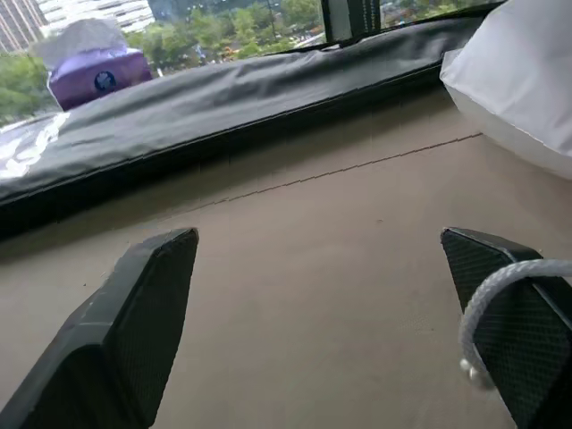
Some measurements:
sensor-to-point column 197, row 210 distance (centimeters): 25
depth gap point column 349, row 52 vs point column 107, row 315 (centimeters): 32
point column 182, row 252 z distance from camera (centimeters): 9
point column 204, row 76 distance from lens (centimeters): 38
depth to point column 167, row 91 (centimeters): 38
